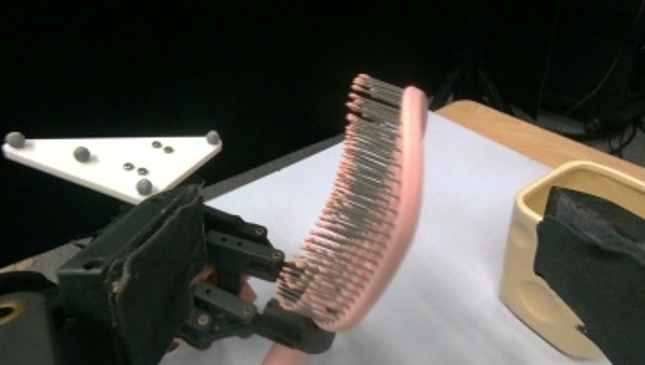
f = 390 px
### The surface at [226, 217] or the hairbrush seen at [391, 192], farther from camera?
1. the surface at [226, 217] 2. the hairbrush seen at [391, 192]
1. the surface at [226, 217]

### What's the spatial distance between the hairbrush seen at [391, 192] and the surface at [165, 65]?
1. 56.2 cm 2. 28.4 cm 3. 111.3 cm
3. 111.3 cm

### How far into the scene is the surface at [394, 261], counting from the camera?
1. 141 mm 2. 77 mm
1. 141 mm

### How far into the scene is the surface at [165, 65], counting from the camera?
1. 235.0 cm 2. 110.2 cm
2. 110.2 cm

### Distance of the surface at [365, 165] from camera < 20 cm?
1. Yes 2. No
1. Yes

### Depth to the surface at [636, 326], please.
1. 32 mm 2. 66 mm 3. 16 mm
2. 66 mm

